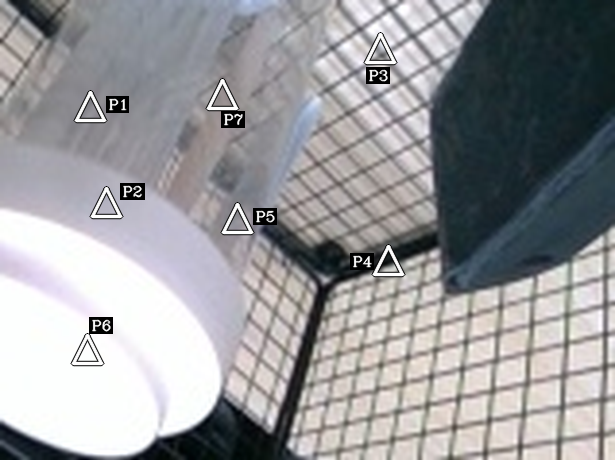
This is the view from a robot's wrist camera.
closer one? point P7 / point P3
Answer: point P7
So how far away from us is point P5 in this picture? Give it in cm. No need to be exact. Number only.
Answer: 19
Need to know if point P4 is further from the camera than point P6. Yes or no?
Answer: yes
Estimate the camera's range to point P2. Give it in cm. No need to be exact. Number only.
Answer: 16
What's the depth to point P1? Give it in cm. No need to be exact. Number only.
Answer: 19
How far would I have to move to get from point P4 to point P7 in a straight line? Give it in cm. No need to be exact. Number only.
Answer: 20
